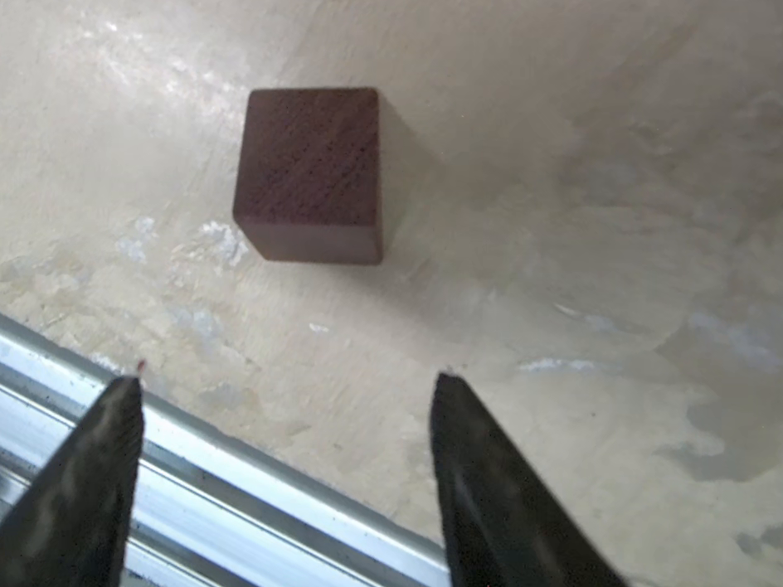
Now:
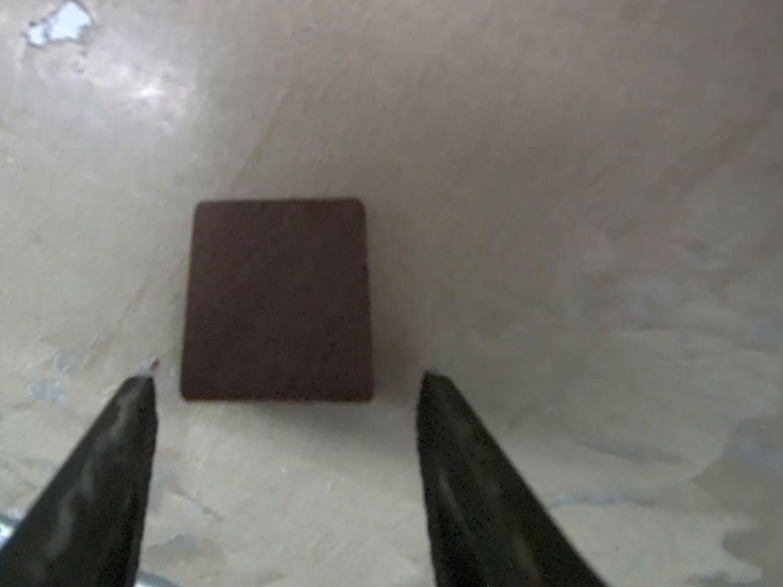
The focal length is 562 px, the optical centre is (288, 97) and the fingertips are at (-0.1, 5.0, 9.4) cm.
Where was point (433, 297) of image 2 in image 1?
[431, 173]
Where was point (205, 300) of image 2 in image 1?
[252, 156]
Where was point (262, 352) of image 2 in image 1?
[294, 189]
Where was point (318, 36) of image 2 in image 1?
out of view
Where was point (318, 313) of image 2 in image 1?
[337, 165]
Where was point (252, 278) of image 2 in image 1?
[289, 140]
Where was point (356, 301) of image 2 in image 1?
[367, 158]
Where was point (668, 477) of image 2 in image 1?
[634, 346]
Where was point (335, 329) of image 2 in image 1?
[349, 174]
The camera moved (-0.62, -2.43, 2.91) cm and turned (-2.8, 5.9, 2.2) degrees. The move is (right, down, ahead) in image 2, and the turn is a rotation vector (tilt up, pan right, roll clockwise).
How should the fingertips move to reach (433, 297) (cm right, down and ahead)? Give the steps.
Match in image 1: (431, 173)
Lens distortion: small
Without the rotation = (431, 173) rotated by (2.8, -5.9, -2.2) degrees = (372, 140)
Shift in y = 140 - 297 = -157 px
Pixels from centre = 140 - 97 = 43 px
Depth = (focal length * move down - pixels from centre * move ahead) / shift = (562 * (-2.43) - 43 * 2.91) / (-157) = (-1365.66 - 125.13) / (-157) = -1490.79 / (-157) = 9.5 cm
Right of the camera: about 2.5 cm
Down from the camera: about 3.2 cm
Offset = (right, down, depth) - fingertips = (2.5, 3.2, 9.5) - (-0.1, 5.0, 9.4) = (2.6, -1.8, 0.1) cm
Would the fingertips close on that exact spot? maybe
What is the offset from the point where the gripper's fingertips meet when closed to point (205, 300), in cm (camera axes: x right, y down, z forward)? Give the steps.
Match in image 1: (252, 156)
Lens distortion: small
Without the rotation = (252, 156) rotated by (2.8, -5.9, -2.2) degrees = (195, 131)
Shift in y = 131 - 300 = -169 px
Pixels from centre = 131 - 97 = 34 px
Depth = (focal length * move down - pixels from centre * move ahead) / shift = (562 * (-2.43) - 34 * 2.91) / (-169) = (-1365.66 - 98.94) / (-169) = -1464.6 / (-169) = 8.7 cm
Right of the camera: about -1.3 cm
Down from the camera: about 2.9 cm
Offset = (right, down, depth) - fingertips = (-1.3, 2.9, 8.7) - (-0.1, 5.0, 9.4) = (-1.2, -2.1, -0.7) cm
Would the fingertips close on that exact spot? no
